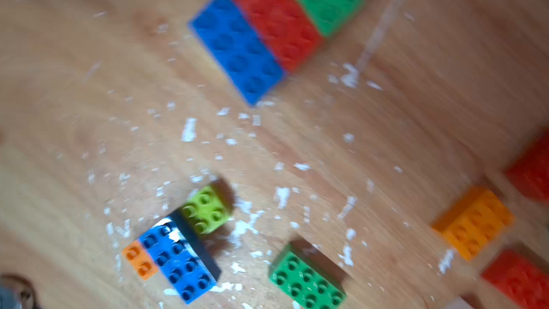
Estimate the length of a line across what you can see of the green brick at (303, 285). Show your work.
Actual span ~ 3.3 cm
Edges: (293, 299), (318, 268)
Span in pixels = sqrt((318 - 293)**2 + (299 - 268)**2) = 40 px
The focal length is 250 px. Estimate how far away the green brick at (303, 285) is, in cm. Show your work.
Distance = focal length * actual span / span in pixels = 250 * 3.3 / 40 = 20.6 cm
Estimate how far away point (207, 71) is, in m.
0.205
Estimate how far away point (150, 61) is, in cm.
20.5
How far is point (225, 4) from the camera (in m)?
0.159
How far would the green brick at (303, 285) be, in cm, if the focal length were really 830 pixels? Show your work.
Distance = focal length * actual span / span in pixels = 830 * 3.3 / 40 = 68.5 cm
